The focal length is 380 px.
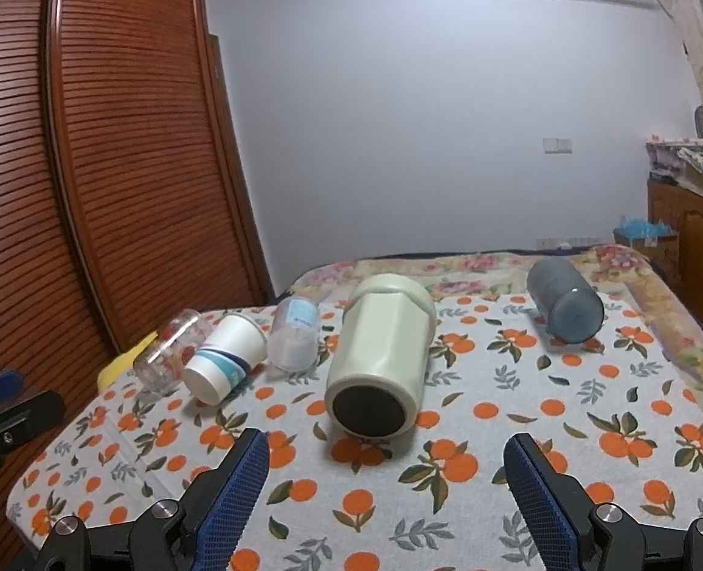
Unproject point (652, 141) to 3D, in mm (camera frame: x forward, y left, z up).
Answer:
(1529, -1681, 917)

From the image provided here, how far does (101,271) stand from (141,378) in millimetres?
605

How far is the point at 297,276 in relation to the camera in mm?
2623

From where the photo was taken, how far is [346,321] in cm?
32.3

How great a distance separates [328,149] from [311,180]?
23.4cm

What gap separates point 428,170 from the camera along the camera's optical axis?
2107 millimetres

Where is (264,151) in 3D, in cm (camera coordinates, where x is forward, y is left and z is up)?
(234.4, 58.3, 89.9)

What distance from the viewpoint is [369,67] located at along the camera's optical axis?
77.24 inches

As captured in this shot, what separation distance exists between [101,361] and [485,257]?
4.519 feet

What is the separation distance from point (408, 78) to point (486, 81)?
0.44 metres

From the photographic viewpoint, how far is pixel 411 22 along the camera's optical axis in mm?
1784

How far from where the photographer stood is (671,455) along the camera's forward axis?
0.17 meters

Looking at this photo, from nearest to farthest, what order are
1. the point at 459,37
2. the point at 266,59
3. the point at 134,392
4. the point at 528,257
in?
1. the point at 134,392
2. the point at 528,257
3. the point at 459,37
4. the point at 266,59

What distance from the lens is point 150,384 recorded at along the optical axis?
15.39 inches

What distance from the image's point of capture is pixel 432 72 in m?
1.88

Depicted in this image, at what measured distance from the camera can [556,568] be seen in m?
0.06

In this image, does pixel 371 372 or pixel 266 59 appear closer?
pixel 371 372

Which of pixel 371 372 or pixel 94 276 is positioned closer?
pixel 371 372

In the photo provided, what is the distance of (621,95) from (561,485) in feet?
7.95

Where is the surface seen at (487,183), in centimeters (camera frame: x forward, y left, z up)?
(203.4, -77.4, 61.4)

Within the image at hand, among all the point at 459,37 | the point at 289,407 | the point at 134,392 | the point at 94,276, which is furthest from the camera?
the point at 459,37

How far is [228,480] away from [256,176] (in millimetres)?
2551

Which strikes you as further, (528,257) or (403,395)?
(528,257)
